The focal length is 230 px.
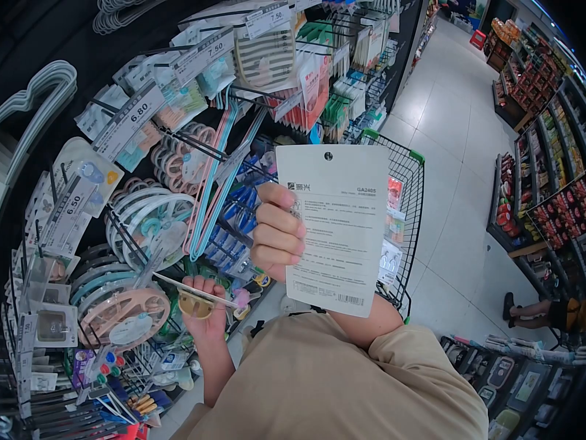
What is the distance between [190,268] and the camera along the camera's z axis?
824 mm

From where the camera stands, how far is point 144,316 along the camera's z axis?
53.3cm

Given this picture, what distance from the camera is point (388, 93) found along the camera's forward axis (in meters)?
1.565

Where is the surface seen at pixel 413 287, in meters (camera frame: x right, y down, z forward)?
(0.959, 0.518, 1.530)

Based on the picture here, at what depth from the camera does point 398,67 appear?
1340mm

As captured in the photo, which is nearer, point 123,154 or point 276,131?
point 123,154

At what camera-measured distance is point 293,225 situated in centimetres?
21.1

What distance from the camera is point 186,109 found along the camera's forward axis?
41.1cm

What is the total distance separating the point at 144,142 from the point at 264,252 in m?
0.402

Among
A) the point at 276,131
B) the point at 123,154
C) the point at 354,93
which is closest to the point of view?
the point at 123,154

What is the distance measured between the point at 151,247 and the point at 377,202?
0.628 m

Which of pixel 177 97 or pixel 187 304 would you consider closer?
pixel 187 304

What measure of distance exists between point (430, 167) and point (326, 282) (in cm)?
210.4

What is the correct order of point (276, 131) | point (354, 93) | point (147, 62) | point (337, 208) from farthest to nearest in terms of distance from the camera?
point (276, 131)
point (354, 93)
point (147, 62)
point (337, 208)

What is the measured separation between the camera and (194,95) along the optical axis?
1.282ft

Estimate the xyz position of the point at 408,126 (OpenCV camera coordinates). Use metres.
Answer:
(1.217, -0.968, 1.986)

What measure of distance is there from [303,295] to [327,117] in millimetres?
894

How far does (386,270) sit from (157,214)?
848 mm

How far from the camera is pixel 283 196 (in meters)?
0.209

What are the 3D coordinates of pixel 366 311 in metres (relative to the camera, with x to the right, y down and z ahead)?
(0.082, 0.098, 0.222)

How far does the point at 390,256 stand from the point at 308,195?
0.776 meters

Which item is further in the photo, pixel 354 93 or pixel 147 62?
pixel 354 93

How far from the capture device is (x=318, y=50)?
0.540 metres
